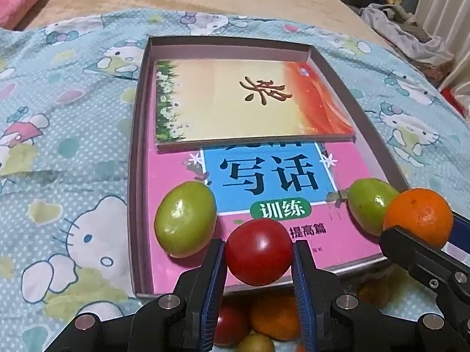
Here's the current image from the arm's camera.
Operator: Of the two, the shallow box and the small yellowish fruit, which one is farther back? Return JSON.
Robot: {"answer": "shallow box"}
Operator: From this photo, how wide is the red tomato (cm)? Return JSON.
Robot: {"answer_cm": 3}
